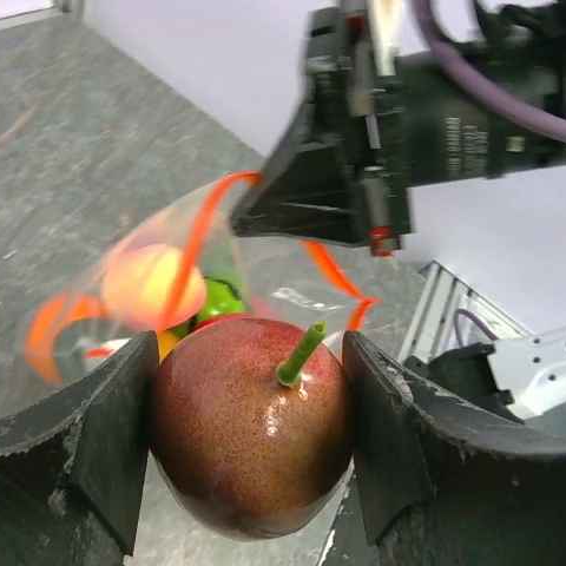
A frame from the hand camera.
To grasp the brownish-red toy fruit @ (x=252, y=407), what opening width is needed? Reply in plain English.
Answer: The real width of the brownish-red toy fruit @ (x=252, y=407) is roughly 5.0 cm.
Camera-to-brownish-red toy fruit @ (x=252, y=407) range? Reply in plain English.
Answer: Along the camera's viewing axis, the brownish-red toy fruit @ (x=252, y=407) is 10.4 cm out.
